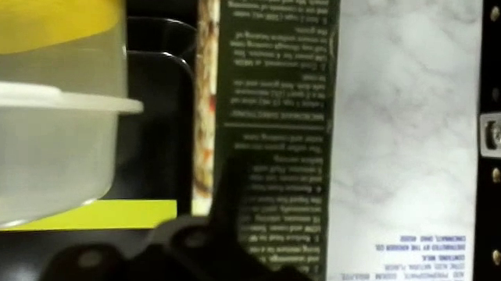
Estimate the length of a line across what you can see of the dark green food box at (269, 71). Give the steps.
Physical size: about 3.5 cm
Edges: (217, 70), (334, 74)
Apparent size = sqrt((334 - 217)^2 + (74 - 70)^2) = 117 px
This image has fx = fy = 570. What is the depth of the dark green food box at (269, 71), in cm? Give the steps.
Distance from the camera = focal length * physical size / apparent size = 570 * 3.5 / 117 = 17.1 cm
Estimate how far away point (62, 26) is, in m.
0.194
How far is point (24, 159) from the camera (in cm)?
18.3
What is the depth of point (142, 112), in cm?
39.5
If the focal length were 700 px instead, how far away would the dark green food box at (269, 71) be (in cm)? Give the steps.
Distance from the camera = focal length * physical size / apparent size = 700 * 3.5 / 117 = 20.9 cm
